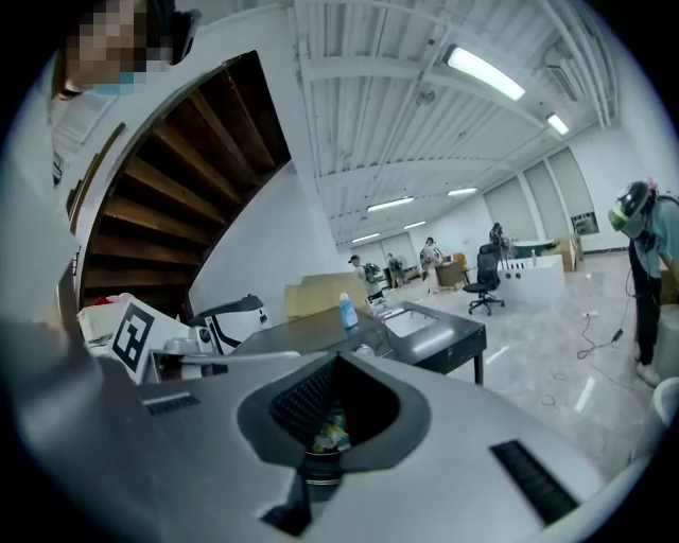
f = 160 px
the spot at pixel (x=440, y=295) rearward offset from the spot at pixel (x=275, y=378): 365 cm.
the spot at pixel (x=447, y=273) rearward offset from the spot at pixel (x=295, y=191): 208 cm.
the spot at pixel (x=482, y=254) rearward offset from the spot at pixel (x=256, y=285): 90 cm.
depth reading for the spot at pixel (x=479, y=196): 392 cm.
